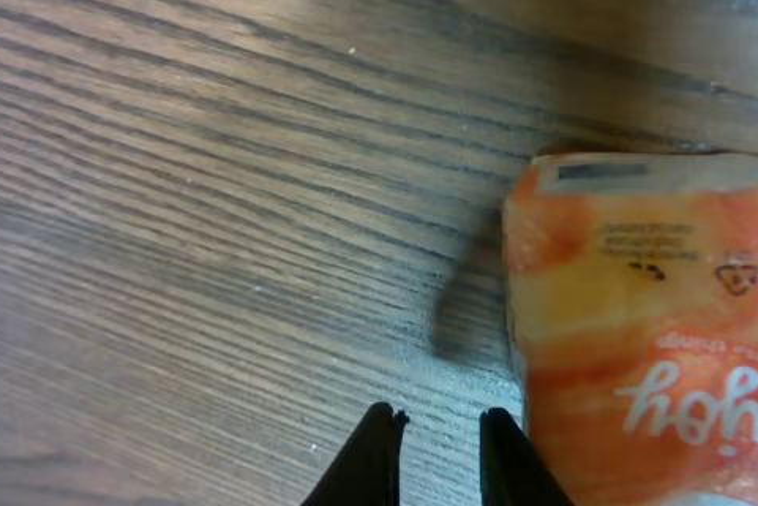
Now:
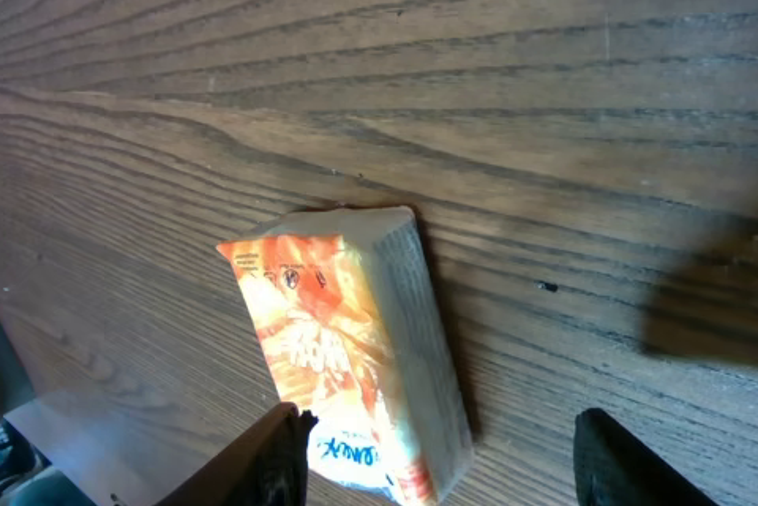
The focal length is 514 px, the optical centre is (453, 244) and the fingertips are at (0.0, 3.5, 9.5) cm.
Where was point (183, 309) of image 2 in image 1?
[160, 305]
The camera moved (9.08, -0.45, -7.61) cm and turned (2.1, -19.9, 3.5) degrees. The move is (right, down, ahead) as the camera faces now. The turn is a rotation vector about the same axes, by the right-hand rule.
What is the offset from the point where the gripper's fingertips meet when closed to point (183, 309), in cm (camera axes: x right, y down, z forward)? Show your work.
Match in image 1: (160, 305)
Lens distortion: small
With the camera's turn undone = (160, 305) rotated by (-2.1, 19.9, -3.5) degrees = (368, 327)
Parallax in x = 368 − 183 = 185 px
Pixels from centre = 368 − 453 = -85 px
Depth = (focal length × move right − pixels from centre × move ahead) / parallax = (514 × 9.08 − (-85) × (-7.61)) / 185 = (4667.12 − 646.85) / 185 = 4020.27 / 185 = 21.7 cm
Right of the camera = (x − centre x) × depth / focal length = (183 − 453) × 21.7 / 514 = -11.4 cm
Down from the camera = (y − centre y) × depth / focal length = (309 − 244) × 21.7 / 514 = 2.7 cm
From the fingertips = (right, down, depth) − fingertips = (-11.4, 2.7, 21.7) − (0.0, 3.5, 9.5) = (-11.4, -0.8, 12.2) cm
Between the fingers? no
